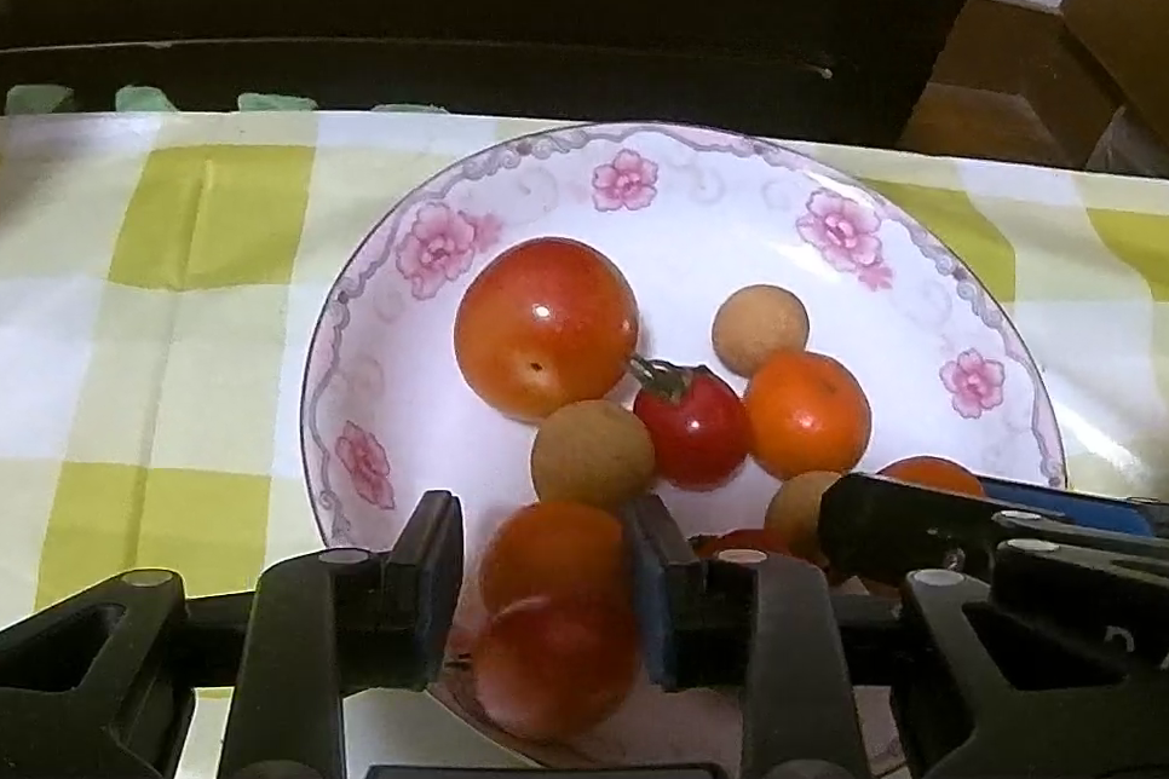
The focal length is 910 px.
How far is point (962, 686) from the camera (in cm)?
7.0
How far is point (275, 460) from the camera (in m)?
0.214
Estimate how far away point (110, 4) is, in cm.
30.1
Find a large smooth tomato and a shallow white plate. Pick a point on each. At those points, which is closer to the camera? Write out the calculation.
Large smooth tomato: at (547, 323), depth ≈ 19.7 cm
Shallow white plate: at (702, 214), depth ≈ 26.1 cm
Compare the depths: 19.7 < 26.1
Answer: large smooth tomato
